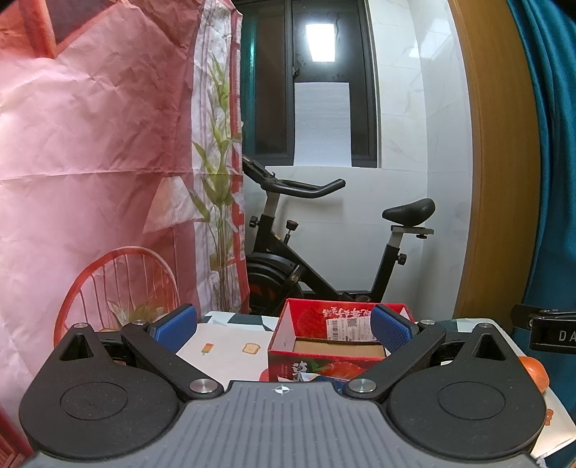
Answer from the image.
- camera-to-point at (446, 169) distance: 102.2 centimeters
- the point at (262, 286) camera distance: 126.7 centimeters
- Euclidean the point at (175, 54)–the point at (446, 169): 114.3 centimeters
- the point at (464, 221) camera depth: 85.9 centimeters
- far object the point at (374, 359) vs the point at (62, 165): the point at (374, 359)
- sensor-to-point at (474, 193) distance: 75.4 centimeters
